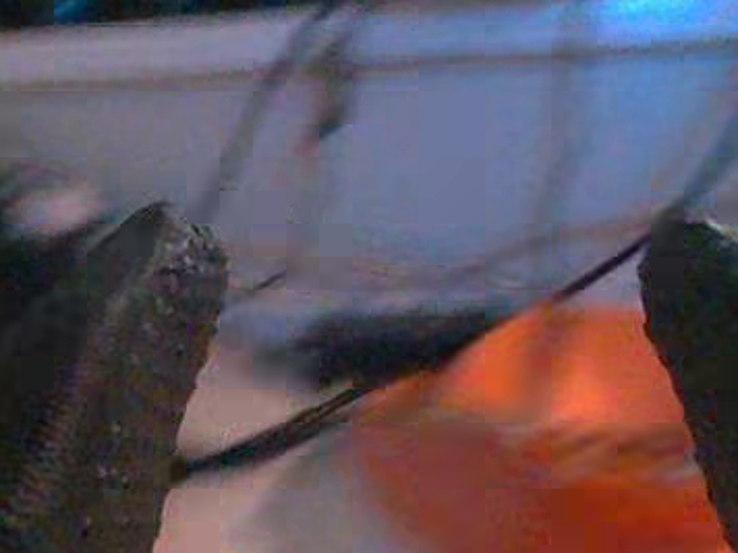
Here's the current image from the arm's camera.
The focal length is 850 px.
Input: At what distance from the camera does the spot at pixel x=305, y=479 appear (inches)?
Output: 16.8
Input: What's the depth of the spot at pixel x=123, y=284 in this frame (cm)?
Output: 8.0
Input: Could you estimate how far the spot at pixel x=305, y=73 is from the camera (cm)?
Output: 54.2
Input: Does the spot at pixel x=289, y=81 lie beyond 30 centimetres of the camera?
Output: Yes
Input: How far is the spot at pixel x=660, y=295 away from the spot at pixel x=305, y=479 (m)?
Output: 0.346
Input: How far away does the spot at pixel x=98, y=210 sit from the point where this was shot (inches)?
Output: 22.1
